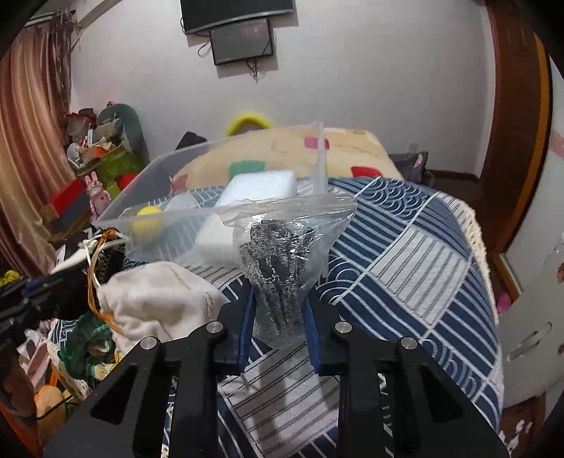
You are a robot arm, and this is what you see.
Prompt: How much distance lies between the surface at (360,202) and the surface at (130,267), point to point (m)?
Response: 0.292 metres

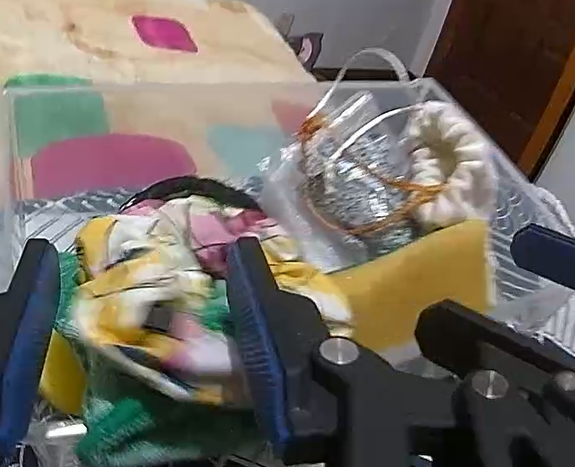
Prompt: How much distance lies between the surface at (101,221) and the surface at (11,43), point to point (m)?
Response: 0.454 metres

